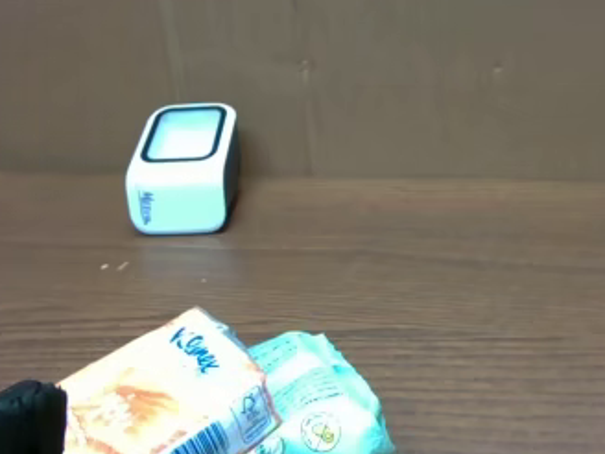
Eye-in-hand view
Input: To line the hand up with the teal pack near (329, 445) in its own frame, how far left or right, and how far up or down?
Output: left by 0.3 inches and down by 3.1 inches
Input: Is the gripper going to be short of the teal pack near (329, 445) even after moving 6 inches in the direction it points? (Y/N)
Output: N
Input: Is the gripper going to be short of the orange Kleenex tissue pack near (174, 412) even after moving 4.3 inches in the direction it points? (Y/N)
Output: N
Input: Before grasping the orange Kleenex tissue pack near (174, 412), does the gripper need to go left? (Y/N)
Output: Y
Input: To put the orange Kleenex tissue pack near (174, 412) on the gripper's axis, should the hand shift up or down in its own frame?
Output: down
